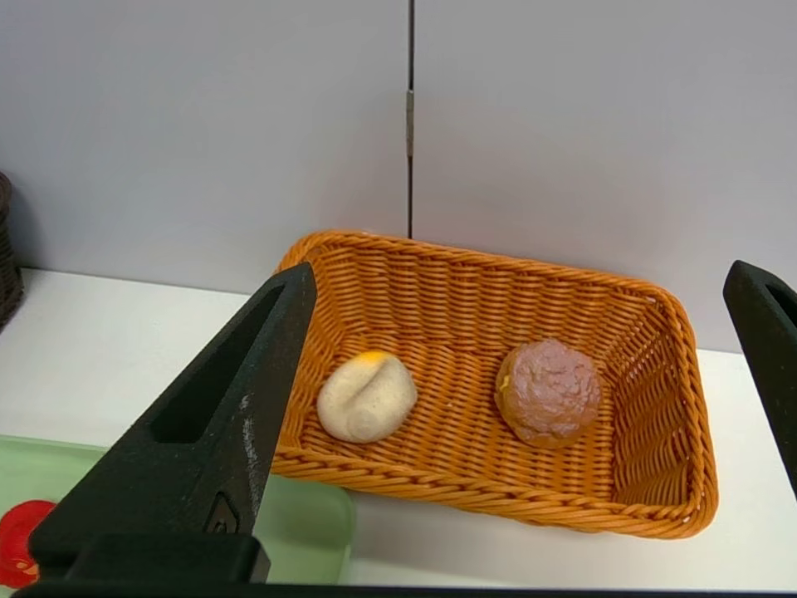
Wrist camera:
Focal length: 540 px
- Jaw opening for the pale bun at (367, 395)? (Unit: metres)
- Around 0.068m across.
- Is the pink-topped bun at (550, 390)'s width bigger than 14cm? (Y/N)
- N
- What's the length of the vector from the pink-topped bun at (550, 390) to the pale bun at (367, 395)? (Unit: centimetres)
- My estimate is 12.1cm.
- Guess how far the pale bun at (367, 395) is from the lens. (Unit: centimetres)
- 36.0cm.
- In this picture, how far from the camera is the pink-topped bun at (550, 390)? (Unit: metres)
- Approximately 0.356m.
